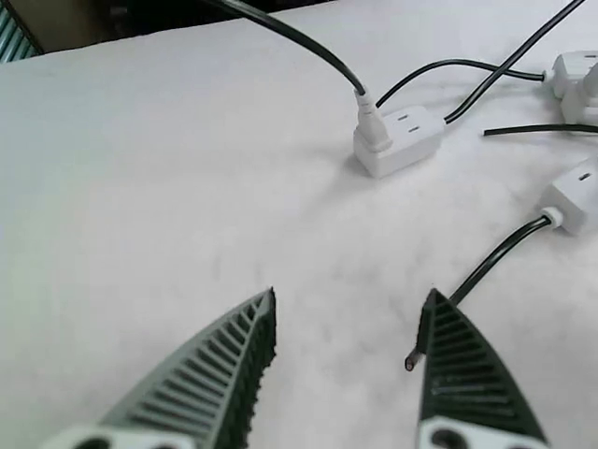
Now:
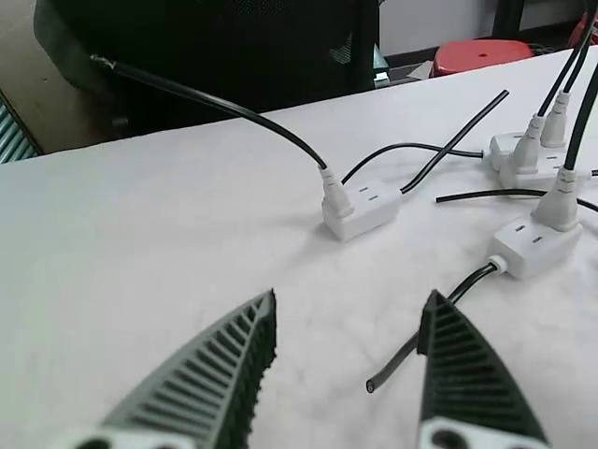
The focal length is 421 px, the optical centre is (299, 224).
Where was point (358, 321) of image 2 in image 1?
[390, 274]
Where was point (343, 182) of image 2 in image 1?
[378, 106]
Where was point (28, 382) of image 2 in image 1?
[44, 321]
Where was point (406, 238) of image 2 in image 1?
[448, 179]
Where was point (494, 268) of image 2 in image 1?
[548, 222]
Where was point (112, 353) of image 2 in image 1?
[129, 294]
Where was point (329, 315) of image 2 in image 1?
[358, 266]
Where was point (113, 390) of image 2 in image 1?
[132, 335]
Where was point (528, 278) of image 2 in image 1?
[585, 233]
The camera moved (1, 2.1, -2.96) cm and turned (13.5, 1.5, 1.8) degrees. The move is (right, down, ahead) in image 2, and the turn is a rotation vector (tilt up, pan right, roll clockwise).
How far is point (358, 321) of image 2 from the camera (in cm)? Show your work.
In image 1: (390, 274)
Lens distortion: small
Corrected for the turn = (390, 274) rotated by (-13.5, -1.5, -1.8) degrees = (387, 376)
Shift in y = 376 - 321 = 55 px
Pixels from centre = 376 - 224 = 152 px
Depth = (focal length * move down - pixels from centre * move ahead) / shift = (421 * 2.1 - 152 * (-2.96)) / 55 = (884.1 - (-449.92)) / 55 = 1334.02 / 55 = 24.3 cm
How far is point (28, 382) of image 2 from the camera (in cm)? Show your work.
In image 1: (44, 321)
Lens distortion: small
Corrected for the turn = (44, 321) rotated by (-13.5, -1.5, -1.8) degrees = (9, 446)
Shift in y = 446 - 382 = 64 px
Pixels from centre = 446 - 224 = 222 px
Depth = (focal length * move down - pixels from centre * move ahead) / shift = (421 * 2.1 - 222 * (-2.96)) / 64 = (884.1 - (-657.12)) / 64 = 1541.22 / 64 = 24.1 cm
